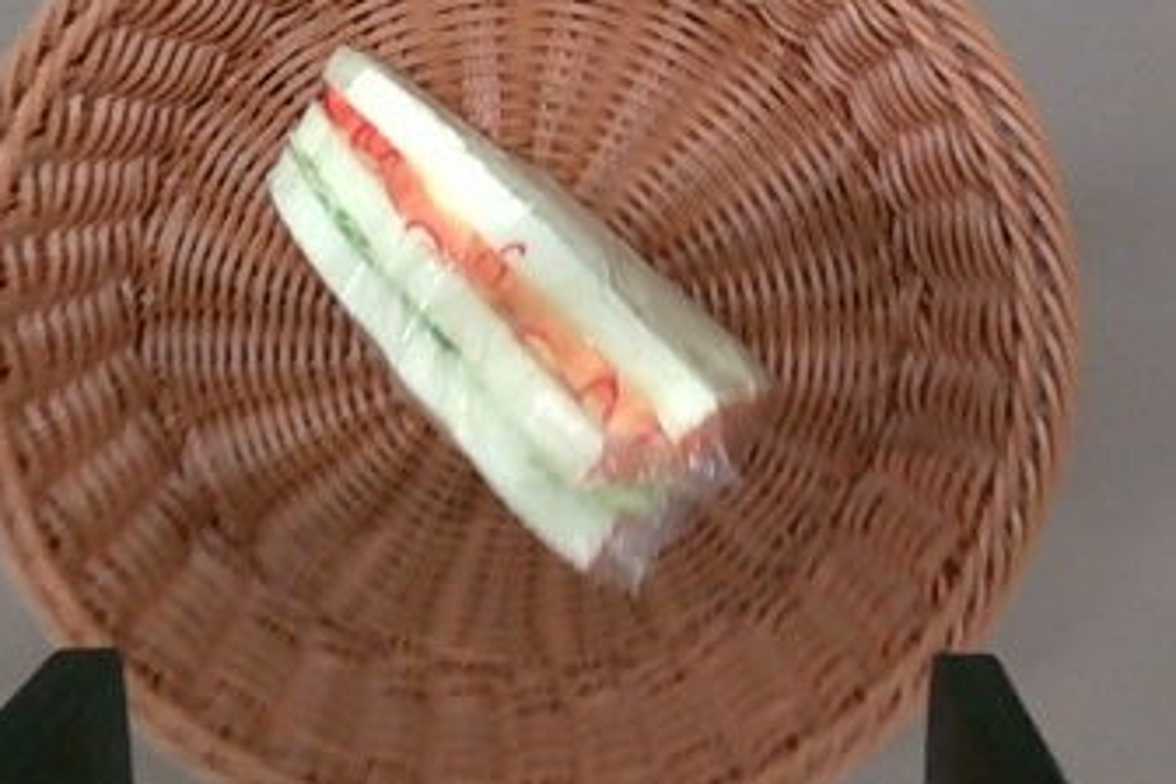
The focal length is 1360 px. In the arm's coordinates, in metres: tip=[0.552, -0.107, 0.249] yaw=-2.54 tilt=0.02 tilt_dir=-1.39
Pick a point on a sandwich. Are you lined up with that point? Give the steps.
Sandwich: pixel (509, 306)
Spot straight below the gripper: (572, 405)
Gap right in the image ≈ -0.015 m
Gap up in the image ≈ 0.017 m
Image right, in the arm's axes = (cos(yaw), sin(yaw)) = (cos(-2.54), sin(-2.54)) = (-0.824, -0.566)
Image up, in the arm's axes = (-sin(yaw), cos(yaw)) = (0.566, -0.824)
Move = gap right · image right + gap up · image up = -0.015 · (-0.824, -0.566) + 0.017 · (0.566, -0.824) = (0.022, -0.006) m
Target = tip + move = (0.552, -0.107) + (0.022, -0.006) = (0.574, -0.113) m
Distance to move = √(0.022² + (-0.006)²) = 0.023 m
Lined up (within 0.02 m)? 0.023 ≥ 0.02, so no
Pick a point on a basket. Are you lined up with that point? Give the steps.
Basket: pixel (180, 435)
Spot straight below the gripper: (572, 405)
Gap right in the image ≈ -0.120 m
Gap up in the image ≈ -0.037 m
Image right, in the arm's axes = (cos(yaw), sin(yaw)) = (cos(-2.54), sin(-2.54)) = (-0.824, -0.566)
Image up, in the arm's axes = (-sin(yaw), cos(yaw)) = (0.566, -0.824)
Move = gap right · image right + gap up · image up = -0.120 · (-0.824, -0.566) + (-0.037) · (0.566, -0.824) = (0.078, 0.098) m
Target = tip + move = (0.552, -0.107) + (0.078, 0.098) = (0.630, -0.009) m
Distance to move = √(0.078² + 0.098²) = 0.125 m
Lined up (within 0.02 m)? 0.125 ≥ 0.02, so no
